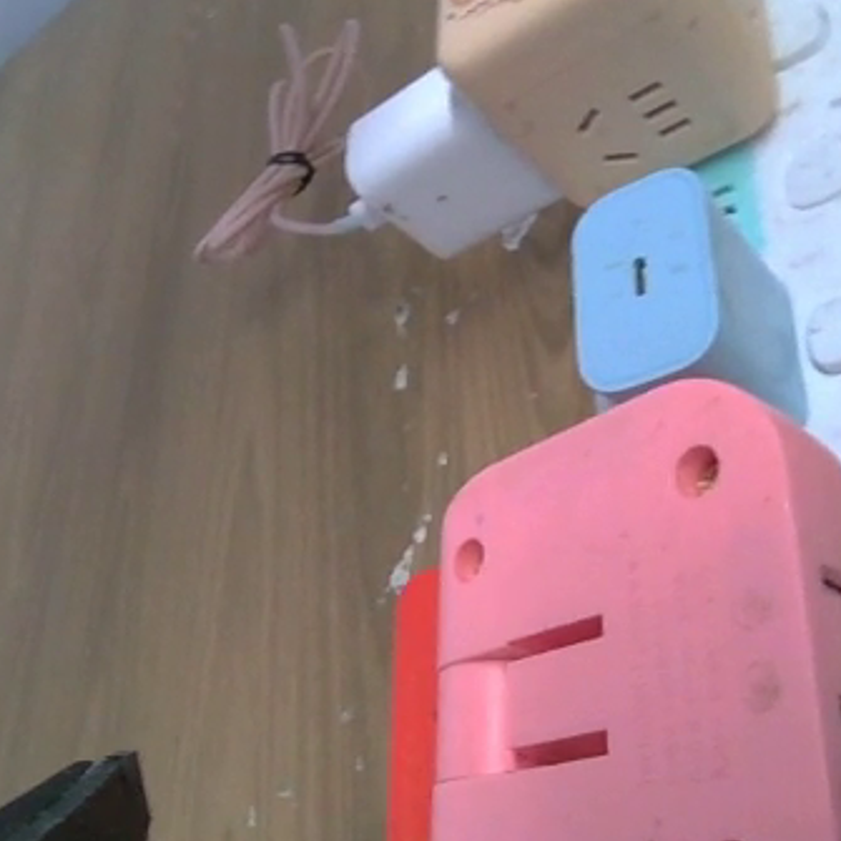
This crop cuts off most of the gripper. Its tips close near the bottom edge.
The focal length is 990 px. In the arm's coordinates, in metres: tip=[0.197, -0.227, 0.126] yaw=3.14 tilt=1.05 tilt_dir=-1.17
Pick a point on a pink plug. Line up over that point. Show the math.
Pink plug: pixel (653, 709)
Where the gripper would land: (574, 826)
Gap right in the image ≈ 0.011 m
Gap up in the image ≈ 0.010 m
Image right, in the arm's axes = (cos(yaw), sin(yaw)) = (cos(3.14), sin(3.14)) = (-1.000, 0.002)
Image up, in the arm's axes = (-sin(yaw), cos(yaw)) = (-0.002, -1.000)
Move = gap right * image right + gap up * image up = 0.011 * (-1.000, 0.002) + 0.010 * (-0.002, -1.000) = (-0.011, -0.010) m
Goal = tip + move = (0.197, -0.227) + (-0.011, -0.010) = (0.186, -0.237) m
Distance to move = sqrt((-0.011)^2 + (-0.010)^2) = 0.015 m
Lined up to begin with (within 0.02 m)? 0.015 < 0.02, so yes
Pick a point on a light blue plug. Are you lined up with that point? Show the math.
Light blue plug: pixel (666, 305)
Where the gripper would land: (574, 826)
Gap right in the image ≈ -0.001 m
Gap up in the image ≈ 0.089 m
Image right, in the arm's axes = (cos(yaw), sin(yaw)) = (cos(3.14), sin(3.14)) = (-1.000, 0.002)
Image up, in the arm's axes = (-sin(yaw), cos(yaw)) = (-0.002, -1.000)
Move = gap right * image right + gap up * image up = -0.001 * (-1.000, 0.002) + 0.089 * (-0.002, -1.000) = (0.001, -0.089) m
Goal = tip + move = (0.197, -0.227) + (0.001, -0.089) = (0.198, -0.316) m
Distance to move = sqrt(0.001^2 + (-0.089)^2) = 0.089 m
Lined up (within 0.02 m)? 0.089 >= 0.02, so no
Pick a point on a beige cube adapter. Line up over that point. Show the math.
Beige cube adapter: pixel (591, 3)
Where the gripper would land: (574, 826)
Gap right in the image ≈ -0.005 m
Gap up in the image ≈ 0.156 m
Image right, in the arm's axes = (cos(yaw), sin(yaw)) = (cos(3.14), sin(3.14)) = (-1.000, 0.002)
Image up, in the arm's axes = (-sin(yaw), cos(yaw)) = (-0.002, -1.000)
Move = gap right * image right + gap up * image up = -0.005 * (-1.000, 0.002) + 0.156 * (-0.002, -1.000) = (0.005, -0.156) m
Goal = tip + move = (0.197, -0.227) + (0.005, -0.156) = (0.202, -0.383) m
Distance to move = sqrt(0.005^2 + (-0.156)^2) = 0.156 m
Lined up to begin with (within 0.02 m)? 0.156 >= 0.02, so no
